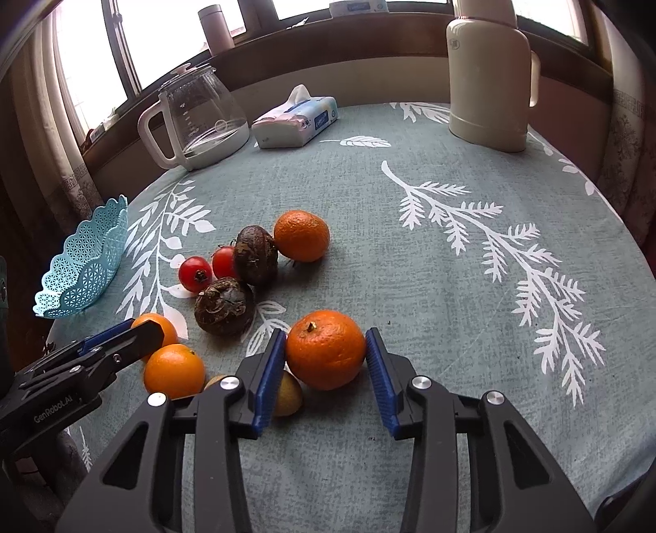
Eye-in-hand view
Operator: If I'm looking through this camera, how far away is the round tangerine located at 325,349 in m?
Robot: 0.105 meters.
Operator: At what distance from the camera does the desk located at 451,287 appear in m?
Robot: 0.143 meters.
